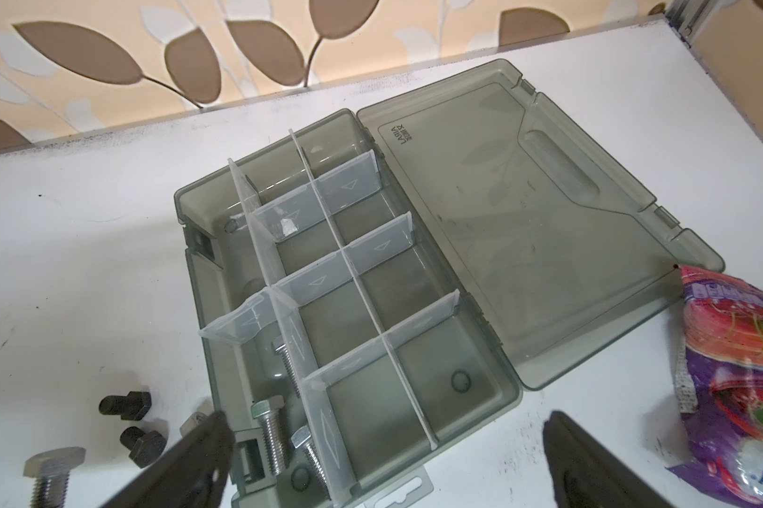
If a curtain were drawn across the photo starting from the right edge, would the containers located at (257, 381) be hidden before the centre is? Answer: No.
To centre the candy bag located at (755, 390) in the next shot, should the wrist yaw left or right? Answer: Right.
Is a left pan the correct fix for the candy bag located at (755, 390) being off-centre? Answer: No.
